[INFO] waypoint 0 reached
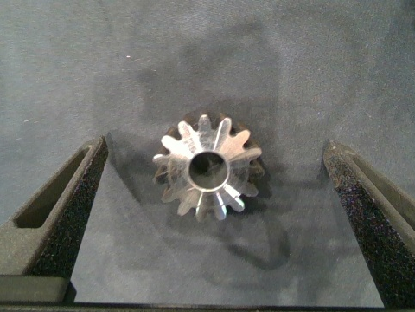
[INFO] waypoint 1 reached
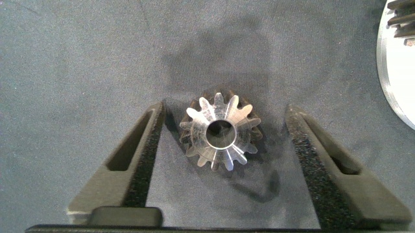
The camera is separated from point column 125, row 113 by 13 cm.
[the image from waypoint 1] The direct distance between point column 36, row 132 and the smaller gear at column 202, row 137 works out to 11 cm.
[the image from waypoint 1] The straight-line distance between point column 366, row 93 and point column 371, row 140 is 3 cm.
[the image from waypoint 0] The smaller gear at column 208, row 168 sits 11 cm from the camera.
